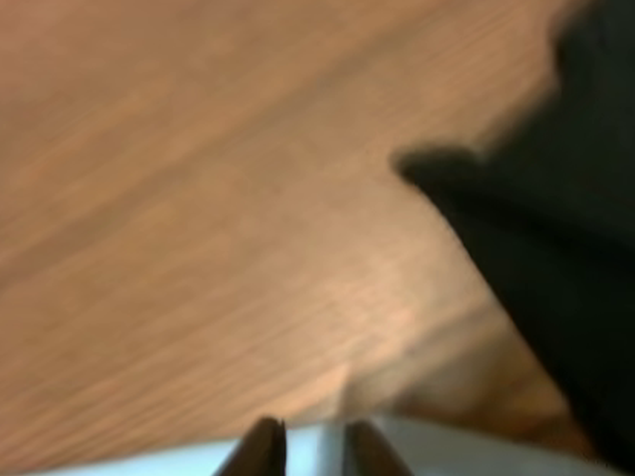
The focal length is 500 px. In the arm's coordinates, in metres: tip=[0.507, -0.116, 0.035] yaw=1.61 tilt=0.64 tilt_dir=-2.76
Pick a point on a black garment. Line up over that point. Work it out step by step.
Black garment: at (628, 216)
Spot straight below the gripper: (349, 417)
Offset right in the image ≈ 0.069 m
Offset up in the image ≈ 0.049 m
Image right, in the arm's axes = (cos(yaw), sin(yaw)) = (cos(1.61), sin(1.61)) = (-0.039, 0.999)
Image up, in the arm's axes = (-sin(yaw), cos(yaw)) = (-0.999, -0.039)
Move = offset right × image right + offset up × image up = 0.069 × (-0.039, 0.999) + 0.049 × (-0.999, -0.039) = (-0.052, 0.067) m
New position = tip + move = (0.507, -0.116) + (-0.052, 0.067) = (0.455, -0.049) m
Length of the move = √((-0.052)² + 0.067²) = 0.085 m
Lined up already (within 0.02 m)? 0.085 ≥ 0.02, so no
